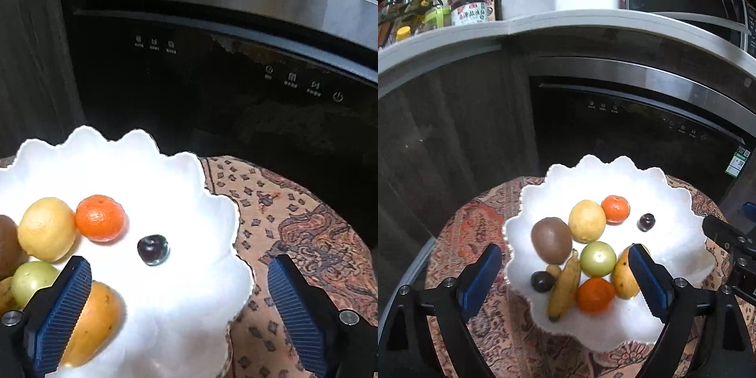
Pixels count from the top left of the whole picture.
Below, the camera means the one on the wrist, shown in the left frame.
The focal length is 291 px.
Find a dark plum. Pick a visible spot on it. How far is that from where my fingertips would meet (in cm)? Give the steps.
Where the fingertips would meet: pixel (181, 260), depth ≈ 12.9 cm
Dark plum: pixel (154, 250), depth ≈ 24.6 cm
Forward = object depth - fingertip depth = 24.6 - 12.9 = 11.7 cm
Right of the fingertips ≈ -2.2 cm
Down from the fingertips ≈ 2.4 cm
Straight-line distance = √(forward² + right² + down²) = √(11.7² + (-2.2)² + 2.4²) = 12.1 cm
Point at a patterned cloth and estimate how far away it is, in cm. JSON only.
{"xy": [293, 234], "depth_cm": 28.1}
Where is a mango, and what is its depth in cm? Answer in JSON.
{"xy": [93, 323], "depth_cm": 18.9}
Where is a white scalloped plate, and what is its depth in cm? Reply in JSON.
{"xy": [213, 205], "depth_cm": 23.8}
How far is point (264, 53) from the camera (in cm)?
29.1
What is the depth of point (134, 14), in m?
0.354
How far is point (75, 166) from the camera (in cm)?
29.6
